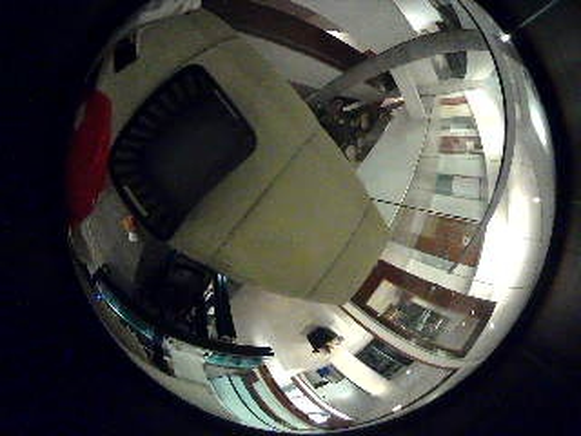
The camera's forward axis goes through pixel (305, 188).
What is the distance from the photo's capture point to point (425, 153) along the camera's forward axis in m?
2.543

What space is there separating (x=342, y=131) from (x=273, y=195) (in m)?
5.406

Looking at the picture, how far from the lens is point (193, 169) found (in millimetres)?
335

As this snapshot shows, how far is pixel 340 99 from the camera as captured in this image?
17.237ft

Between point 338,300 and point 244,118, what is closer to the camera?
point 244,118

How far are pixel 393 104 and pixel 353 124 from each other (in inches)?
80.85

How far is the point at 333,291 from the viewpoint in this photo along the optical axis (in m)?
0.748

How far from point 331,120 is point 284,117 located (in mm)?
5605

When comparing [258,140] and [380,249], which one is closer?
[258,140]

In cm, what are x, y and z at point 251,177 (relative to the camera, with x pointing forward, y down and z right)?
(44.3, -2.6, -19.1)

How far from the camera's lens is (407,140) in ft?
10.724

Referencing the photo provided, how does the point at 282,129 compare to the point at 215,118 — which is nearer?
the point at 215,118

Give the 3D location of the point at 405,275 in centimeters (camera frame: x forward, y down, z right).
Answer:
(138.4, 128.0, 139.6)

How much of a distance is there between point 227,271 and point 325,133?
0.718 m

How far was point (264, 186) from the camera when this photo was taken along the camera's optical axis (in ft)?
1.542

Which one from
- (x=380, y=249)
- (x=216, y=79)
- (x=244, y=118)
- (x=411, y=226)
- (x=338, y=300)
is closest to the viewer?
(x=244, y=118)

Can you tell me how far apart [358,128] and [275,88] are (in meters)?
5.389

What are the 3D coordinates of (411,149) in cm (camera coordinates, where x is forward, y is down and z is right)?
(295.3, -92.4, 277.2)

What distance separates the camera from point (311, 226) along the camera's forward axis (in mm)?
592

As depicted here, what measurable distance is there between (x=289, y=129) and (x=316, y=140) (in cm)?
13.1

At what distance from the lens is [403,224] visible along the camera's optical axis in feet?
6.333

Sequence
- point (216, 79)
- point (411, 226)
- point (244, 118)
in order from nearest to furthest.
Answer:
point (244, 118) < point (216, 79) < point (411, 226)

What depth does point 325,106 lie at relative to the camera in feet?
17.233
